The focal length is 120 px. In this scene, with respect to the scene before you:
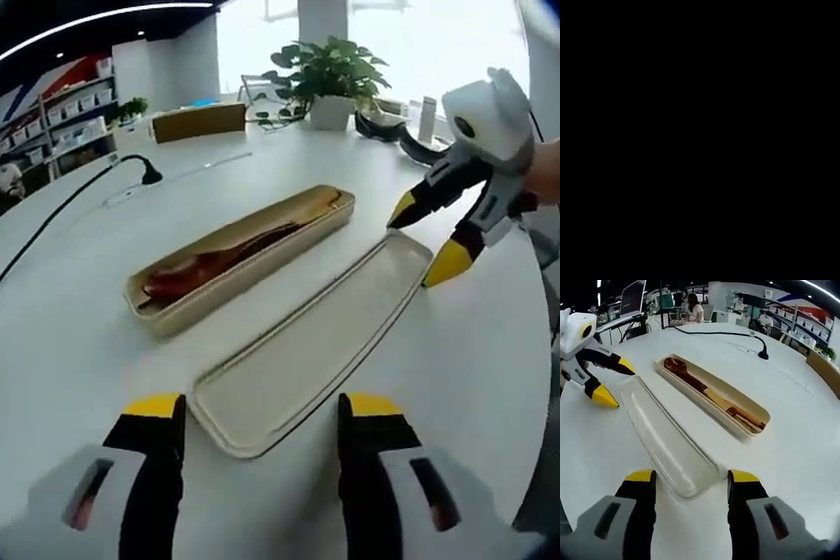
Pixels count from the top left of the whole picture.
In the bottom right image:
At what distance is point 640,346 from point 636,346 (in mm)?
31

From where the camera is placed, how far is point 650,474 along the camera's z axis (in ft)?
0.300

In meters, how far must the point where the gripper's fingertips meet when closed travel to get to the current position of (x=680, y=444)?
0.035

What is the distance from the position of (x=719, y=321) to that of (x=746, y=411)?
385.4 centimetres

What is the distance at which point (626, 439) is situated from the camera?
0.461ft

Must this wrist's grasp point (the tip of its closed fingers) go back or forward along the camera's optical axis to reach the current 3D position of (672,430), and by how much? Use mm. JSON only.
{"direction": "forward", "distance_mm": 25}

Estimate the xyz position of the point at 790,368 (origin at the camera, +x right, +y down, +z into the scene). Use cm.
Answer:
(32.5, -17.6, 32.2)

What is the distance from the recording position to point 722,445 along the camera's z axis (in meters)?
0.147

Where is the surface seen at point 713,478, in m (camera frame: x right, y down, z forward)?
(0.015, 0.063, 0.121)

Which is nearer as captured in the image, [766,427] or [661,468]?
[661,468]

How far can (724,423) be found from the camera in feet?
0.520

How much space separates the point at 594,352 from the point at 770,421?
0.332 metres

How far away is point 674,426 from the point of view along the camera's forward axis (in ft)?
0.518

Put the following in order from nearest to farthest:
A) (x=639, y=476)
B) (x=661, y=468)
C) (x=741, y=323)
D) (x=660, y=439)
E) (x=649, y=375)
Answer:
(x=639, y=476) < (x=661, y=468) < (x=660, y=439) < (x=649, y=375) < (x=741, y=323)

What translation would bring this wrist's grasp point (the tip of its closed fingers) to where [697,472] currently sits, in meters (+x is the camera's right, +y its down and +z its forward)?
(-0.002, 0.005, -0.005)

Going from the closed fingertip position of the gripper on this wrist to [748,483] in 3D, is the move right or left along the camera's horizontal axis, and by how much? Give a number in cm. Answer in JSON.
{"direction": "right", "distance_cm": 3.8}

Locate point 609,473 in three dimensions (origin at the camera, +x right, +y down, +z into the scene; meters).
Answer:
(-0.108, 0.067, 0.110)

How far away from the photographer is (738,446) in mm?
147

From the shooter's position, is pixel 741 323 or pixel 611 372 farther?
pixel 741 323

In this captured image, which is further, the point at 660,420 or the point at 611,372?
the point at 611,372

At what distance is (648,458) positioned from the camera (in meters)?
0.130

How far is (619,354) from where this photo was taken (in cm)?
31.9

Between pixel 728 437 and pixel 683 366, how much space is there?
0.501ft

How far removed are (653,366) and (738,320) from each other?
13.629ft

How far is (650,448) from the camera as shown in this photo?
13.7 cm

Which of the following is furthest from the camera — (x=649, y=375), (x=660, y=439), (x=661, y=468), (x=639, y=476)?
(x=649, y=375)

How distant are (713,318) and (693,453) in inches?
157.45
